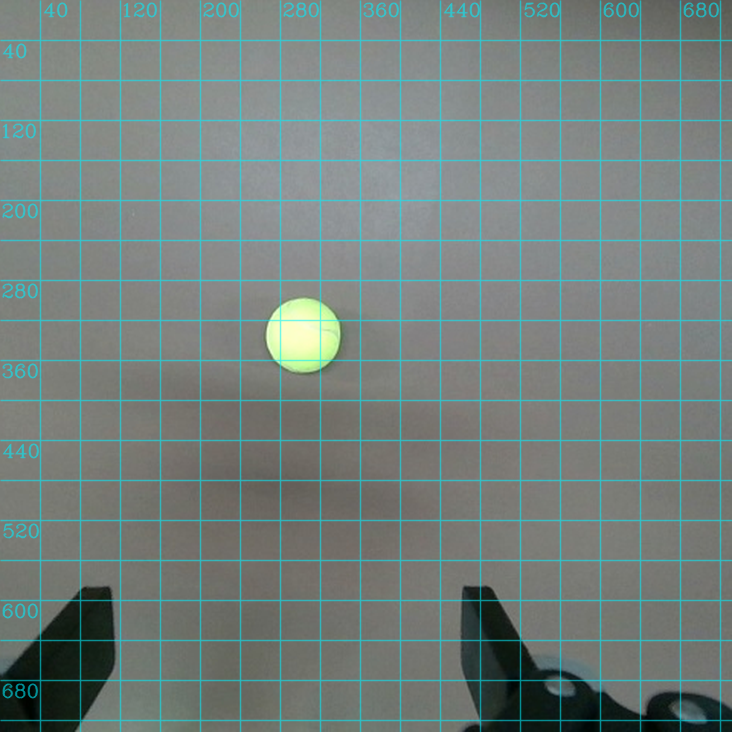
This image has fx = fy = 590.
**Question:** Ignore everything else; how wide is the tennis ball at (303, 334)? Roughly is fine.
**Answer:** About 7 cm

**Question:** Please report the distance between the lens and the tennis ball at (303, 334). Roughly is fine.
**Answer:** About 50 cm

